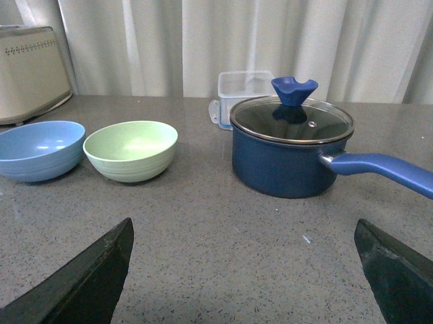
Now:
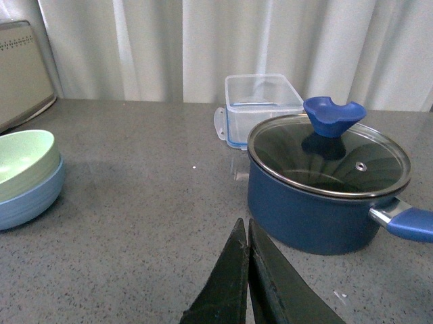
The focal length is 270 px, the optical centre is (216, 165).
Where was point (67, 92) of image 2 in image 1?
[82, 89]
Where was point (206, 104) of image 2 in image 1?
[203, 98]
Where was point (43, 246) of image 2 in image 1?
[70, 193]
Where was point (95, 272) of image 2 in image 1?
[111, 208]
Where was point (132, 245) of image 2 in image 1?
[139, 192]
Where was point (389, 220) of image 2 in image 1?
[331, 160]
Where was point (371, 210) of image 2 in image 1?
[320, 155]
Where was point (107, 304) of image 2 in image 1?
hidden
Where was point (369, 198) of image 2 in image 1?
[317, 144]
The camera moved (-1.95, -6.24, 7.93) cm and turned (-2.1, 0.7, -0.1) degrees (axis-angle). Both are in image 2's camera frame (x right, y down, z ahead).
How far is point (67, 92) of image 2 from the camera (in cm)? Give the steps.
Same point in image 1: (82, 89)
Lens distortion: small
Without the rotation = (82, 89) rotated by (2.1, -0.7, 0.1) degrees = (76, 77)
Shift in y = 77 - 92 = -15 px
Pixels from centre = 77 - 165 = -88 px
Depth = (focal length * move down - pixels from centre * move ahead) / shift = (270 * (-6.24) - (-88) * 7.93) / (-15) = (-1684.8 - (-697.84)) / (-15) = -986.96 / (-15) = 65.8 cm
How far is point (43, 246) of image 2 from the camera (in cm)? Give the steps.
Same point in image 1: (70, 193)
Lens distortion: small
Without the rotation = (70, 193) rotated by (2.1, -0.7, 0.1) degrees = (66, 183)
Shift in y = 183 - 246 = -63 px
Pixels from centre = 183 - 165 = 18 px
Depth = (focal length * move down - pixels from centre * move ahead) / shift = (270 * (-6.24) - 18 * 7.93) / (-63) = (-1684.8 - 142.74) / (-63) = -1827.54 / (-63) = 29.0 cm
